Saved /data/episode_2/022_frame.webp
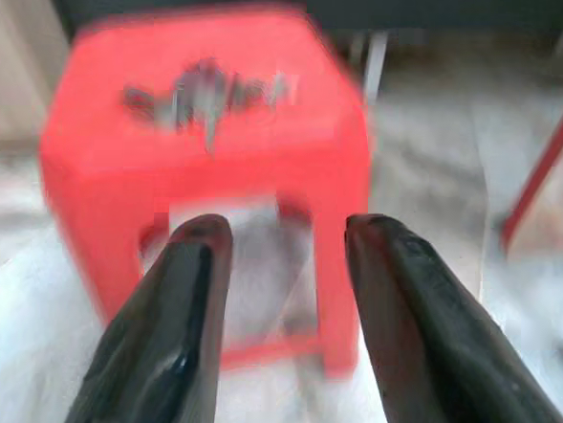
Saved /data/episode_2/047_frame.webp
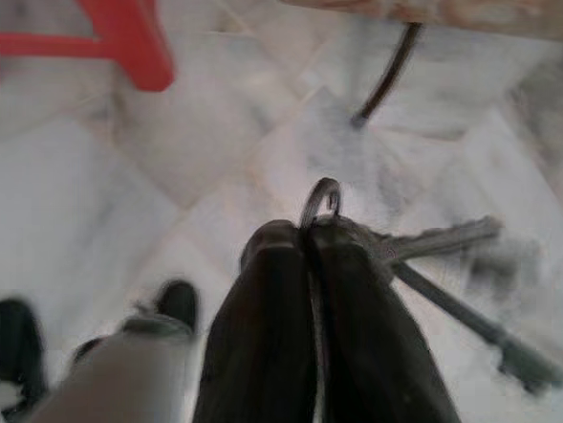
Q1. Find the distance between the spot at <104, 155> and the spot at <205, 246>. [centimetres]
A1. About 23 centimeters.

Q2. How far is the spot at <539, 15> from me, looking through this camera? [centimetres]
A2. About 45 centimeters.

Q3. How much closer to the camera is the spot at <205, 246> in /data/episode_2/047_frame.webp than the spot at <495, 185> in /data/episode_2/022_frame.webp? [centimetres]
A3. 25 centimeters.

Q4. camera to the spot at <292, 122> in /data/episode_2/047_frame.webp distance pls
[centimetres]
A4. About 68 centimeters.

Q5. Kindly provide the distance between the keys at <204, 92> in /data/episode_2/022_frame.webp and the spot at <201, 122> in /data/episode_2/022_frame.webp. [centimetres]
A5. About 3 centimeters.

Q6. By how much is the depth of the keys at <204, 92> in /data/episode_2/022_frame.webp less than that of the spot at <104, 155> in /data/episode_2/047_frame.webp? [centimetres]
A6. 33 centimeters.

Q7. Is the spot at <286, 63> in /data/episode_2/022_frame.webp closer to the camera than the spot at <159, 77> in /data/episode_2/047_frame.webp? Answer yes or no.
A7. Yes.

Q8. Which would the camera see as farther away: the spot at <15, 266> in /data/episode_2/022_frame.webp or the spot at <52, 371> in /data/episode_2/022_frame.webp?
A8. The spot at <15, 266> in /data/episode_2/022_frame.webp.

